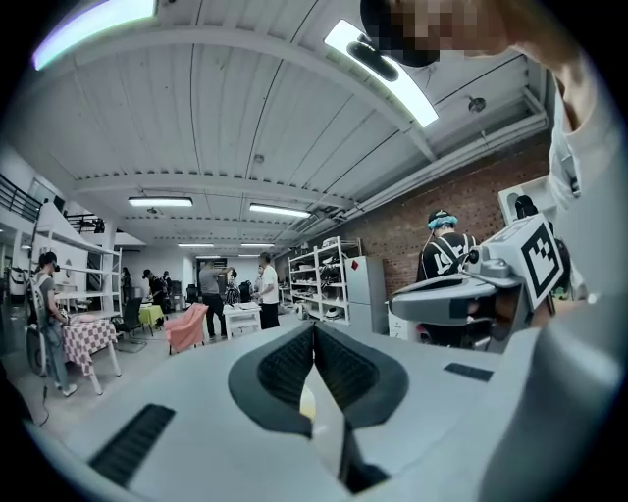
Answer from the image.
Q: The surface at <429, 234> is how far from the camera, in feet? Tell me briefly.
A: Depth: 6.5 ft.
Q: The surface at <294, 264> is how far from the camera, in feet? Tell me briefly.
A: Depth: 18.0 ft.
Q: The surface at <365, 298> is how far from the camera, in feet? Tell me briefly.
A: Depth: 7.9 ft.
